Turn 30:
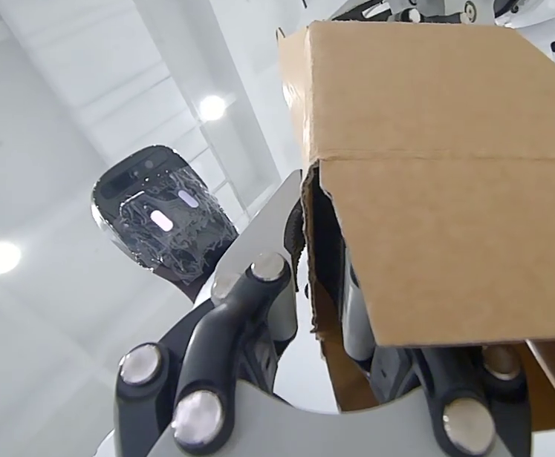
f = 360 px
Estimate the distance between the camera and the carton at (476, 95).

0.10 m

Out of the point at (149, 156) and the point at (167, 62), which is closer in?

the point at (149, 156)

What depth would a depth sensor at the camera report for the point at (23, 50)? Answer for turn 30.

2.75 m

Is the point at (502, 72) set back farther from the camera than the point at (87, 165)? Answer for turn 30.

no

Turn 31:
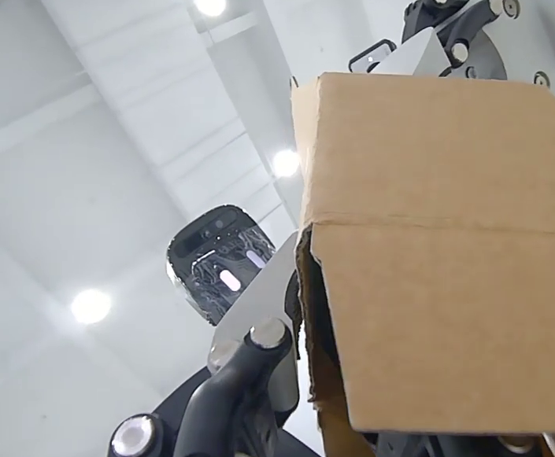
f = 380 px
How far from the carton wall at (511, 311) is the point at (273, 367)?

0.05 m

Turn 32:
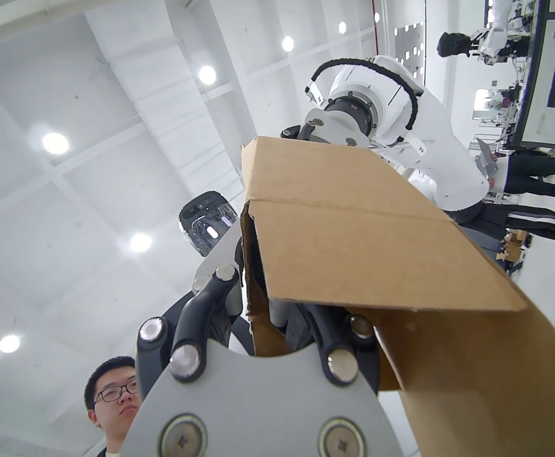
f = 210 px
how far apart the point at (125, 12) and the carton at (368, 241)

4.04 m

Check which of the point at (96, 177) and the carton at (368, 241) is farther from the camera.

the point at (96, 177)

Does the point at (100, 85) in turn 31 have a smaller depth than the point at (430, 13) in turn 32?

yes

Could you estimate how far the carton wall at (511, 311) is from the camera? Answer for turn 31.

0.06 m

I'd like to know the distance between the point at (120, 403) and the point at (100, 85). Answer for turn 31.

2.64 m

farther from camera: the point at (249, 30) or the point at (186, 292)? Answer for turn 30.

the point at (249, 30)

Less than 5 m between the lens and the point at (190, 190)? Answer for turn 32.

yes

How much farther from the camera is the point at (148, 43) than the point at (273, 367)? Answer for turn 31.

3.19 m

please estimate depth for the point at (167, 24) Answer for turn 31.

3.34 m

